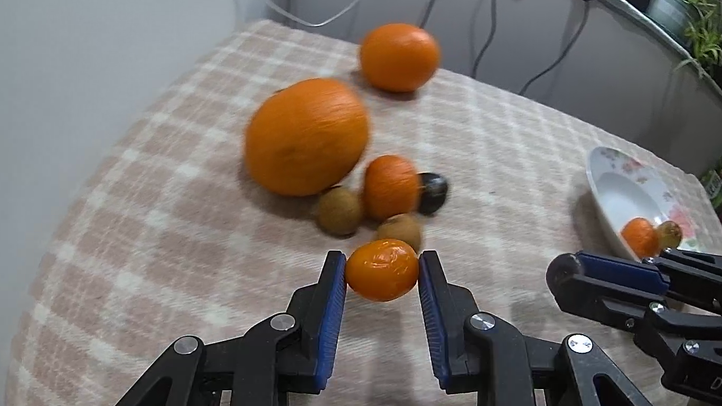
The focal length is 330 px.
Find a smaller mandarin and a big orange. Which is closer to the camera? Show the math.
Smaller mandarin: pixel (381, 270), depth ≈ 11.0 cm
Big orange: pixel (308, 134), depth ≈ 14.7 cm
Compare the depths: 11.0 < 14.7
Closer: smaller mandarin
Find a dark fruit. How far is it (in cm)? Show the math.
Location: (434, 185)
Endpoints: (432, 214), (434, 173)
Size in the image = √((434 − 432)² + (214 − 173)²) = 41 px
Actual size ≈ 2.5 cm
Depth = focal length × actual size / size in the image = 330 × 2.5 / 41 = 20.1 cm
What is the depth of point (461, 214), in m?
0.209
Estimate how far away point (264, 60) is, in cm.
27.7
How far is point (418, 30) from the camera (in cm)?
26.9
